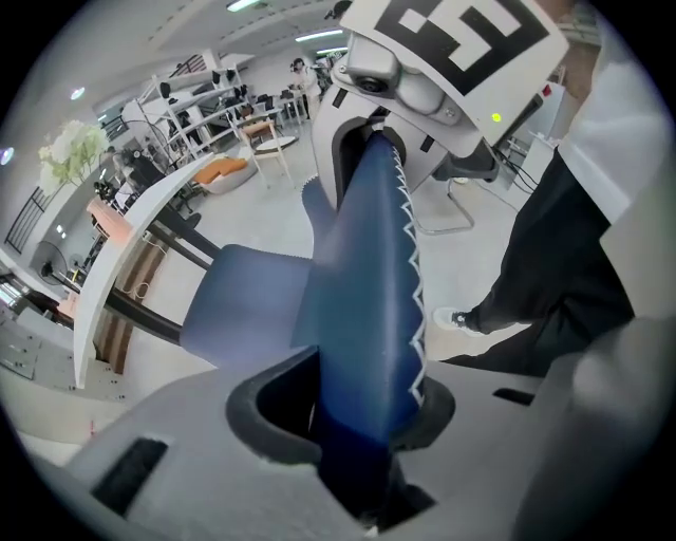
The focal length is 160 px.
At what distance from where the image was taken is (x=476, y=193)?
3.837ft

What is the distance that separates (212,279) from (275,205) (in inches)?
46.94

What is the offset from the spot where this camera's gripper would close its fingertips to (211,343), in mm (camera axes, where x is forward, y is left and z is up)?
(222, 336, -142)

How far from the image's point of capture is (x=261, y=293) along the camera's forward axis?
41.1cm

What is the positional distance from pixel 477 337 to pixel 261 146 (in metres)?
2.338

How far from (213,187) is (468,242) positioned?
9.105ft

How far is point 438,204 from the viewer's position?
45.99 inches

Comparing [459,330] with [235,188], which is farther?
[235,188]

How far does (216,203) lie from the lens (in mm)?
1701

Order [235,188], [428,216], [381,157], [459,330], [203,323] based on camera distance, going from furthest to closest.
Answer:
[235,188] > [428,216] > [459,330] > [203,323] > [381,157]

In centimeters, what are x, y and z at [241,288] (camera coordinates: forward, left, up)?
(42.1, 27.7, -5.7)

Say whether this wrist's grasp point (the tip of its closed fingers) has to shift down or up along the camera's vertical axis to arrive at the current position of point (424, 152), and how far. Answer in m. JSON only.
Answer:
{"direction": "up", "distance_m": 0.135}

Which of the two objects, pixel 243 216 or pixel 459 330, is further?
pixel 243 216

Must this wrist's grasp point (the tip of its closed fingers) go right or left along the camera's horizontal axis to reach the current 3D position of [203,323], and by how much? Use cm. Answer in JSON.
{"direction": "left", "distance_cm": 38.4}

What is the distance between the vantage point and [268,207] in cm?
142.2

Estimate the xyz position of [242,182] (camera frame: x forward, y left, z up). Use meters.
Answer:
(1.803, 1.267, 1.174)

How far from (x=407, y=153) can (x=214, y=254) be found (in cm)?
75.3

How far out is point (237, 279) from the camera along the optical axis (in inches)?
17.32

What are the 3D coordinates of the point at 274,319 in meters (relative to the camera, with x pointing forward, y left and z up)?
(0.371, 0.155, -0.125)

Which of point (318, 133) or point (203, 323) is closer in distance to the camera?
point (318, 133)

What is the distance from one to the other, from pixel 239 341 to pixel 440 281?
3.312 feet

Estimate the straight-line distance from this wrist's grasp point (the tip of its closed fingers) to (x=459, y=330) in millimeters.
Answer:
930

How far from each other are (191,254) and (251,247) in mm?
481

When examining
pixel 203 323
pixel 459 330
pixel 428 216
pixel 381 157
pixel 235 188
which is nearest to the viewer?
pixel 381 157

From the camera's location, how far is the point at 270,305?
0.391 m

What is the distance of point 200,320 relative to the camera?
364 millimetres

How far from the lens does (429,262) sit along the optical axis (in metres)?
0.927
